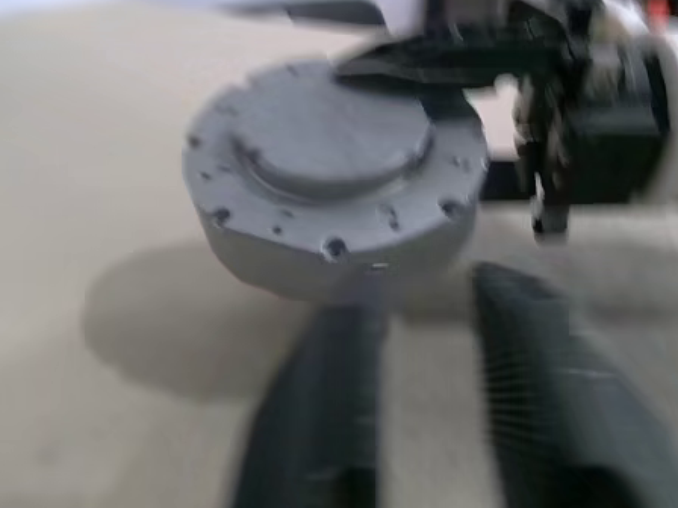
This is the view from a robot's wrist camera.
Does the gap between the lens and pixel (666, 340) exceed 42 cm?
Nope.
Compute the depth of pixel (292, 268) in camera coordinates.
15.6 cm.
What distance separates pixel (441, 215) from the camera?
15.7 cm.
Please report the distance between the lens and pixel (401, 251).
15.4 cm.
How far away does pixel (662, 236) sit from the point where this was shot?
25.9 cm.
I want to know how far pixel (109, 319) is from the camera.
21.5 cm.
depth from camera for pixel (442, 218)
15.6 cm.
